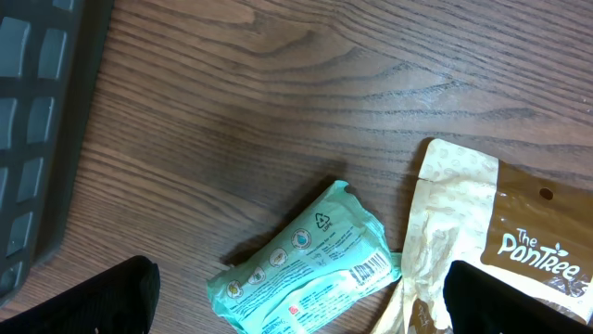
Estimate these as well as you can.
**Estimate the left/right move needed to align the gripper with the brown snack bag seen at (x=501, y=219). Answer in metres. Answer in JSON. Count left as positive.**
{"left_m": -0.119}

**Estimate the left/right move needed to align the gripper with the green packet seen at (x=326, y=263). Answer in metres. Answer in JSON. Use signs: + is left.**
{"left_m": -0.019}

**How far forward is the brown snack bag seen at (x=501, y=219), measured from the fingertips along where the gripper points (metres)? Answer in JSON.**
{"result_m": 0.072}

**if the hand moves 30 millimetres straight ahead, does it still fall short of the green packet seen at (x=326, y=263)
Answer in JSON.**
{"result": true}

